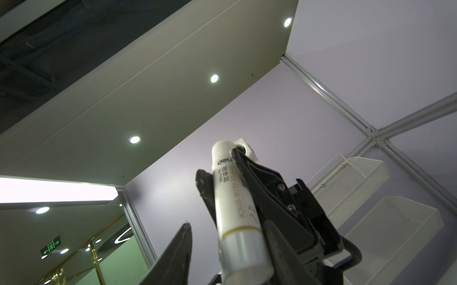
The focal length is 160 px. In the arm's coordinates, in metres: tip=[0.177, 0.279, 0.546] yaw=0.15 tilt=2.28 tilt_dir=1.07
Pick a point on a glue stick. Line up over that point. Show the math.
Glue stick: at (235, 210)
Spot straight below the gripper: (226, 230)
Offset right in the image ≈ 0.009 m
Offset up in the image ≈ -0.014 m, after correcting for the viewing angle (in raw pixels, the point is above the landing spot)
Image right, in the arm's axes = (cos(yaw), sin(yaw)) = (cos(0.15), sin(0.15)) = (0.989, 0.149)
Image up, in the arm's axes = (-sin(yaw), cos(yaw)) = (-0.149, 0.989)
Move = offset right × image right + offset up × image up = 0.009 × (0.989, 0.149) + (-0.014) × (-0.149, 0.989) = (0.011, -0.013) m
Target = tip + move = (0.177, 0.279) + (0.011, -0.013) = (0.188, 0.266) m
Length of the move = √(0.011² + (-0.013)²) = 0.017 m
Lined up before moving (within 0.02 m)? 0.017 < 0.02, so yes
